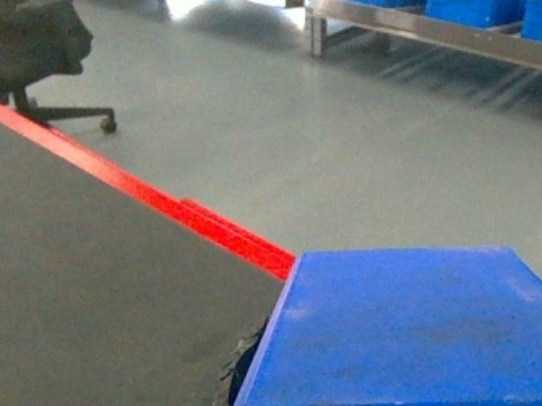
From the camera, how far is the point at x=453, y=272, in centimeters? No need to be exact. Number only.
10
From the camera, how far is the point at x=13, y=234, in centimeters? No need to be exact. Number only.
69
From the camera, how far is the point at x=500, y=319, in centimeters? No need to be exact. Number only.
8
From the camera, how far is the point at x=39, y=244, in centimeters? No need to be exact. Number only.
68
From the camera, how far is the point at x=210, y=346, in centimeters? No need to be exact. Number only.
53
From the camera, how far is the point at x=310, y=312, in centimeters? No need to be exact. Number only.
9
